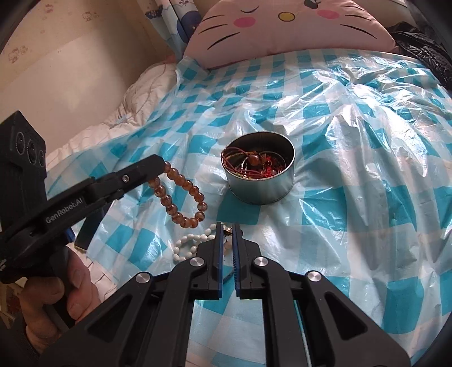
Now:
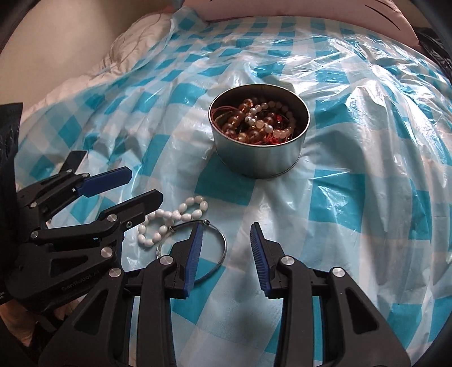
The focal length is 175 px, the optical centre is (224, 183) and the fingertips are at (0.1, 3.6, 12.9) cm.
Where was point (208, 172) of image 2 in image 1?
[224, 204]
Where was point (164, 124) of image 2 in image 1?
[186, 170]
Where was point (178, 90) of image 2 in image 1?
[194, 141]
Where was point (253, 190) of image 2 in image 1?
[259, 213]
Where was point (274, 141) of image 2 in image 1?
[271, 174]
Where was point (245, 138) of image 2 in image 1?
[249, 175]
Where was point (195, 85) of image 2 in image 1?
[207, 136]
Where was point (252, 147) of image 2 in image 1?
[254, 181]
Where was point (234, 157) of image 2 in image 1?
[243, 190]
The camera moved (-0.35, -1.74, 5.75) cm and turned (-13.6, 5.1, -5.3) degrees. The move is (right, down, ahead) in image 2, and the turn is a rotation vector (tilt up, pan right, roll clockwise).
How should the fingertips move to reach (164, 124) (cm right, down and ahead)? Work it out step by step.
Match in image 1: (186, 170)
Lens distortion: small
With the camera's turn undone = (186, 170) rotated by (13.6, -5.1, 5.3) degrees = (170, 121)
Shift in x = 170 - 164 = 6 px, too small to triangulate
Estimated depth ≈ 21.3 cm
Right of the camera ≈ -8.0 cm
Down from the camera ≈ -7.9 cm
Offset = (right, down, depth) - fingertips = (-8.0, -7.9, 21.3) - (0.1, 3.6, 12.9) = (-8.1, -11.5, 8.4) cm
Would closing now pinch that exact spot? no
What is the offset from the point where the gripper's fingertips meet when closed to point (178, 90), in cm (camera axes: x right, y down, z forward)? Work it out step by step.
Match in image 1: (194, 141)
Lens distortion: too large to triangulate
Estimated depth ≈ 24.2 cm
Right of the camera ≈ -7.3 cm
Down from the camera ≈ -14.9 cm
Offset = (right, down, depth) - fingertips = (-7.3, -14.9, 24.2) - (0.1, 3.6, 12.9) = (-7.4, -18.5, 11.3) cm
Would closing now pinch that exact spot? no
